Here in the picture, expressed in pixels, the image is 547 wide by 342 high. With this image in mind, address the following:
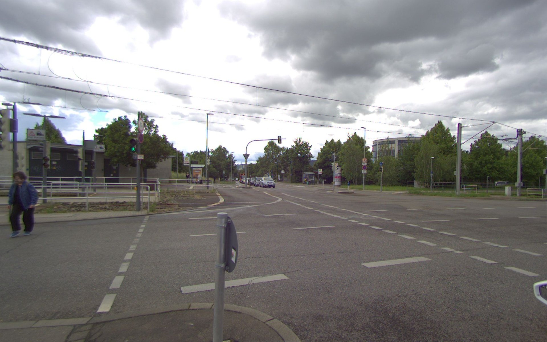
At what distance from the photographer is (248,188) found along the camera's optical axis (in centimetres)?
2898

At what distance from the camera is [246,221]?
9344 millimetres

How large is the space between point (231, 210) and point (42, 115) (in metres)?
43.3

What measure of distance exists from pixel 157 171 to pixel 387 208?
30.6 meters

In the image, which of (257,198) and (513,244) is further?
(257,198)

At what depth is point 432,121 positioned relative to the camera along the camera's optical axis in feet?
187

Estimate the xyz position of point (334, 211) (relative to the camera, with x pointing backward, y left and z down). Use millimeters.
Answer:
(-12567, -2655, 1650)

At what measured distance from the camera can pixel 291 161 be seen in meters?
72.0

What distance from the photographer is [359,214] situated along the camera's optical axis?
1152 cm

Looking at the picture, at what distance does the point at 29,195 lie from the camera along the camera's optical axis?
273 inches

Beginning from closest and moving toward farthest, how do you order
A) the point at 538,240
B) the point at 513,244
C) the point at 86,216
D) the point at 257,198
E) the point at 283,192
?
the point at 513,244 < the point at 538,240 < the point at 86,216 < the point at 257,198 < the point at 283,192

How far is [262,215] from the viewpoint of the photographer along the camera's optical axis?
36.0 feet

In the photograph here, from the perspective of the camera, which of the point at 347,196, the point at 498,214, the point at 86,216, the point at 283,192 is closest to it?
the point at 86,216

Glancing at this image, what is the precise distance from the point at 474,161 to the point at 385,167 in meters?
21.6

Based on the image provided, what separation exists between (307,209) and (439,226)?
5326mm

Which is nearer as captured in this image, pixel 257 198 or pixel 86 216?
pixel 86 216

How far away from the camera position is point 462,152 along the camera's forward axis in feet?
178

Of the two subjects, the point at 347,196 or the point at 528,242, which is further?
the point at 347,196

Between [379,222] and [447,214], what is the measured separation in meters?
4.69

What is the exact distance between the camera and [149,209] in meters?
11.5

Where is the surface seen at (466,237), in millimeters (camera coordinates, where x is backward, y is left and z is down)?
(-7337, -5003, 1629)

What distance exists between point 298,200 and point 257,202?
129 inches

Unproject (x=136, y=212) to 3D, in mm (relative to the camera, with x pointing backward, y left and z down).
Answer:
(-10727, 5323, 1459)
